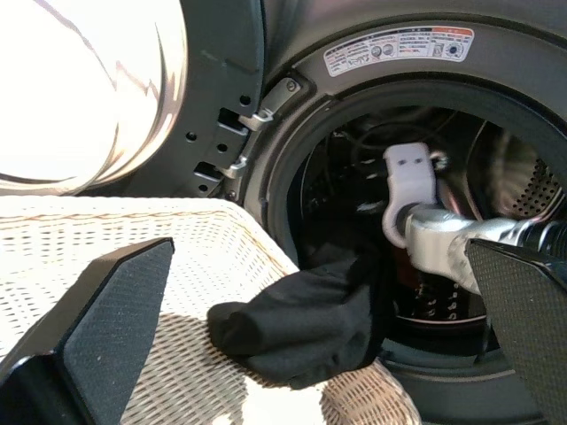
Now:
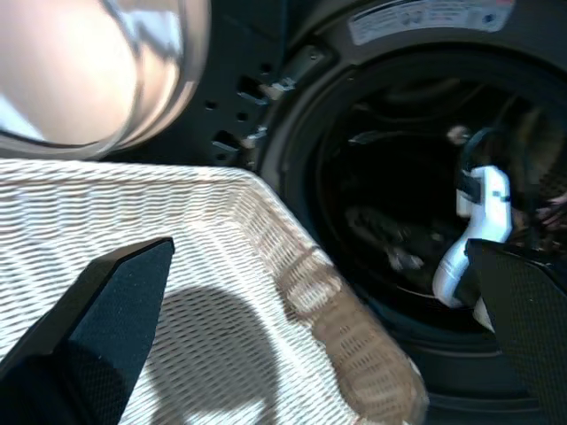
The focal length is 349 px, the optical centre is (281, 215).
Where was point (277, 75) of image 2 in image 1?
[256, 107]
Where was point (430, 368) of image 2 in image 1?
[424, 397]
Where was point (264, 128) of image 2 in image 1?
[245, 158]
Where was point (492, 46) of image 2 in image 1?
[459, 75]
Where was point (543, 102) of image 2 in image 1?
[511, 126]
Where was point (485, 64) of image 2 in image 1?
[455, 91]
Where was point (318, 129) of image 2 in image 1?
[298, 158]
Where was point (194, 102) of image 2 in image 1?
[174, 134]
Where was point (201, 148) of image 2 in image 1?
[182, 179]
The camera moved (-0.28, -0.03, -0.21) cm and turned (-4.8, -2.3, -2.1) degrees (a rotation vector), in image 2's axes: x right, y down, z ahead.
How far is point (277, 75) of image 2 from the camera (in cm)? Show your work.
In image 1: (256, 107)
Lens distortion: small
Corrected for the turn = (256, 107) rotated by (4.8, 2.3, 2.1) degrees = (274, 74)
Shift in x = 274 - 277 = -3 px, too small to triangulate
Estimated depth ≈ 33.0 cm
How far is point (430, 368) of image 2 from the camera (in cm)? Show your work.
In image 1: (424, 397)
Lens distortion: small
Corrected for the turn = (424, 397) rotated by (4.8, 2.3, 2.1) degrees = (428, 369)
Shift in x = 428 - 430 = -2 px, too small to triangulate
Estimated depth ≈ 42.0 cm
